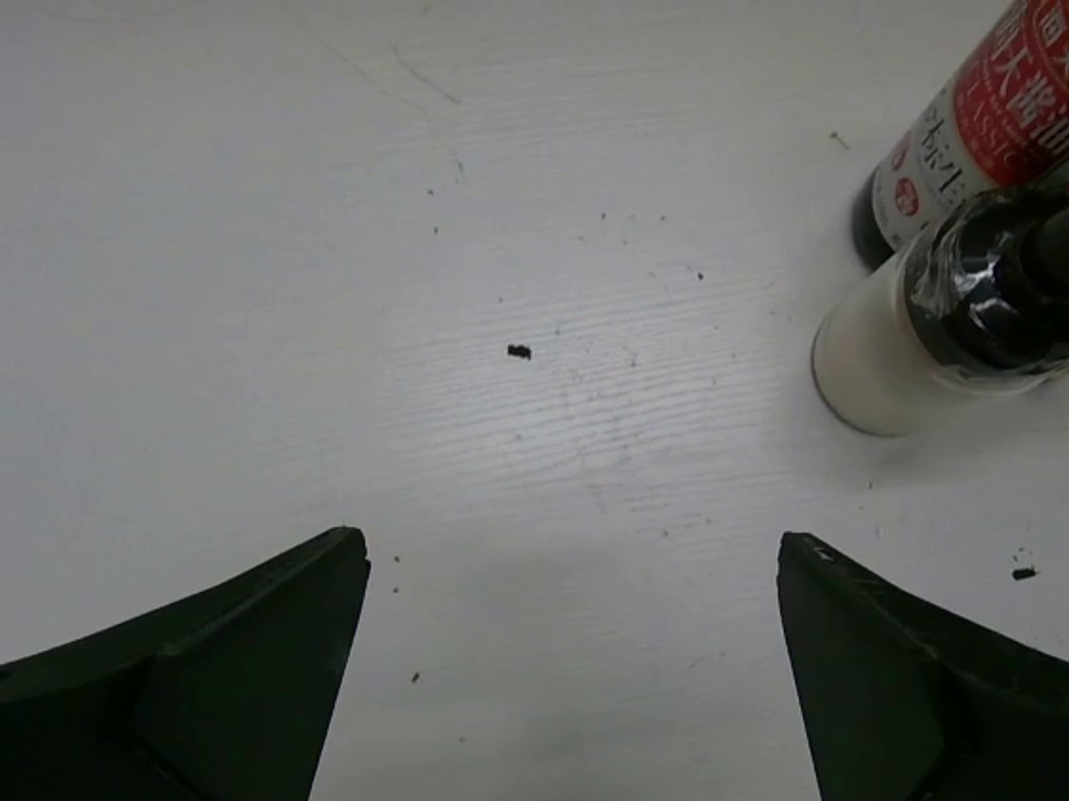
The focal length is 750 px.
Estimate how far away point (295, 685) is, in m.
0.12
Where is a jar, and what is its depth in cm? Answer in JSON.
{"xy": [971, 314], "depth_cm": 21.4}
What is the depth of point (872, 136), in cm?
33.8
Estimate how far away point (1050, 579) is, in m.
0.32
